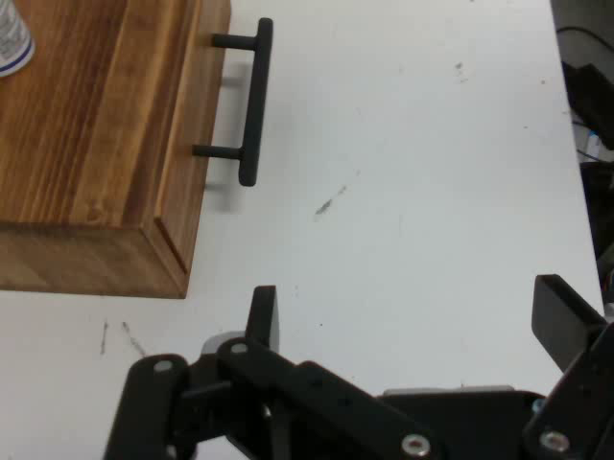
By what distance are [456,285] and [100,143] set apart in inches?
11.81

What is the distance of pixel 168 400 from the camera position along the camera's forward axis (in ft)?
0.380

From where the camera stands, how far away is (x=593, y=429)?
0.096 m

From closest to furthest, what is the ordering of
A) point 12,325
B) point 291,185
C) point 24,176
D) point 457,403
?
1. point 457,403
2. point 24,176
3. point 12,325
4. point 291,185

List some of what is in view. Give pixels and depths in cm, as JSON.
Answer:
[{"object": "box", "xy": [95, 143], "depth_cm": 40.7}]

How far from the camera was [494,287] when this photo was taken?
0.486m

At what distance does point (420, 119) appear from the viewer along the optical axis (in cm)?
56.7

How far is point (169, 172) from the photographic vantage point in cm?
40.6

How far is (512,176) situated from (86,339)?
1.297ft

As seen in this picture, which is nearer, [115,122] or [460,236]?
[115,122]

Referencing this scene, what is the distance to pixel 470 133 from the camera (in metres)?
0.559

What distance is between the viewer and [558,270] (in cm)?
49.3

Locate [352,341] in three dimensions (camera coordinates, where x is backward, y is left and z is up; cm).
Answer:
(-46.4, -3.6, -9.0)

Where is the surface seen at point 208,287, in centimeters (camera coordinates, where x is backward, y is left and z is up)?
(-48.6, 8.3, -4.8)

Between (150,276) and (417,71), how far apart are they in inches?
13.43

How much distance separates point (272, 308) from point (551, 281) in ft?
0.268

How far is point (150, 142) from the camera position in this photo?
41.0cm

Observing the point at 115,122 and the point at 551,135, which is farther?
the point at 551,135
